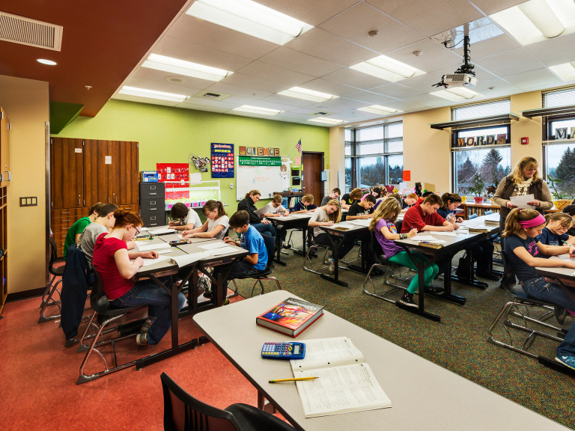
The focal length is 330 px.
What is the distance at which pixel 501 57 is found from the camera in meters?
4.56

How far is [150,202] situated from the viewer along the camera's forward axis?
21.4ft

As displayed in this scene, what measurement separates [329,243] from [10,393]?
3639mm

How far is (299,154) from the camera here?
981cm

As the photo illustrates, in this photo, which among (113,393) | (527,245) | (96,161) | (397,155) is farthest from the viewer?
(397,155)

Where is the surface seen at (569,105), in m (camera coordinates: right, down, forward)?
(4.77, -1.87, 5.44)

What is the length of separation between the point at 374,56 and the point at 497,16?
1.45 meters

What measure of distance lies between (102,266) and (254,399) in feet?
4.59

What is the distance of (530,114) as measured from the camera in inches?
235

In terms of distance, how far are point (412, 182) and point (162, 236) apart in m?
6.80

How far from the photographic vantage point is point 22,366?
252 centimetres

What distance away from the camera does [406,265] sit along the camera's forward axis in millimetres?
3506

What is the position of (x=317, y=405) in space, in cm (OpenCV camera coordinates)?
(9, 55, 94)

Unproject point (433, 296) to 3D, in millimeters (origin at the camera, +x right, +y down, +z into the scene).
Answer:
(1715, 956, 3806)

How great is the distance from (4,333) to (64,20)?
279cm

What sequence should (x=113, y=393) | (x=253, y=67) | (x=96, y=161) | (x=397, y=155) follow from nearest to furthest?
(x=113, y=393)
(x=253, y=67)
(x=96, y=161)
(x=397, y=155)

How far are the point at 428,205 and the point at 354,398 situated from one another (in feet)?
11.2

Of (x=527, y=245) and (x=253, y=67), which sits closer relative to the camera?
(x=527, y=245)

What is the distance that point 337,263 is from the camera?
14.2 ft

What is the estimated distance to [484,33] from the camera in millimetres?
3811

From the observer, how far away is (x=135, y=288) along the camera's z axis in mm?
2540

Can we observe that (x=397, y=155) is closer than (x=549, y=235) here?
No

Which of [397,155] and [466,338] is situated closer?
[466,338]
